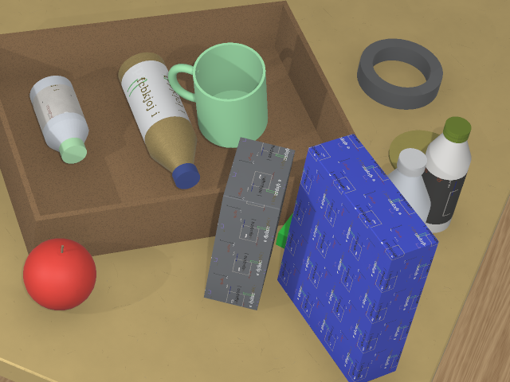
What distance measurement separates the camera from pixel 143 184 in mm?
2013

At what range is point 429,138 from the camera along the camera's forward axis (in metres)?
2.136

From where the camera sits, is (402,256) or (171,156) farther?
(171,156)

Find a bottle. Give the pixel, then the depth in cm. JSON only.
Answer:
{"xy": [446, 171], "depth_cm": 195.5}

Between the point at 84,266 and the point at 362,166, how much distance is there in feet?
1.038

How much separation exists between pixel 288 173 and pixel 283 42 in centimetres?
39.3

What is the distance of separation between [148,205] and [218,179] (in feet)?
0.526

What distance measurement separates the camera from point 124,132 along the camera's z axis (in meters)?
2.067

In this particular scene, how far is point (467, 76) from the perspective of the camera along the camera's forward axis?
2.232 meters

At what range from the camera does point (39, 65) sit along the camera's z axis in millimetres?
2099

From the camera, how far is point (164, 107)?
2.022 metres

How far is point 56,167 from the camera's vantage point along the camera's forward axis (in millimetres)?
2012

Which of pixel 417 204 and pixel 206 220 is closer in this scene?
pixel 417 204

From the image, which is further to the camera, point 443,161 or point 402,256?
point 443,161

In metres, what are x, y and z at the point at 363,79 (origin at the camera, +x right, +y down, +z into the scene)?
(0.138, -0.141, 2.176)

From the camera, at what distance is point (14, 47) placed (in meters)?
2.063

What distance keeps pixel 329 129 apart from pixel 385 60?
0.197m

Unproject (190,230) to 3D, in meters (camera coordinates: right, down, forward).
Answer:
(-0.073, 0.045, 1.955)
